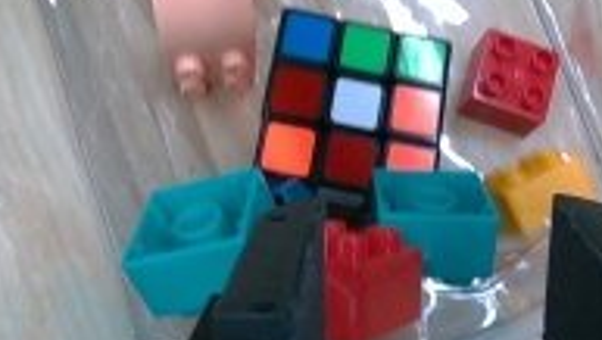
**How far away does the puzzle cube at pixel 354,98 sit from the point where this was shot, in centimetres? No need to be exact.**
21cm.

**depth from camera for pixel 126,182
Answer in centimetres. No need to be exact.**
26cm.

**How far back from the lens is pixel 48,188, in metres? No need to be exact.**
0.25m.

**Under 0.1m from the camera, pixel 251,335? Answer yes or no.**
Yes.

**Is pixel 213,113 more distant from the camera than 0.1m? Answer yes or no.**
Yes.

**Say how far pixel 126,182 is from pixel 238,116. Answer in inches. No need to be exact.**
2in.

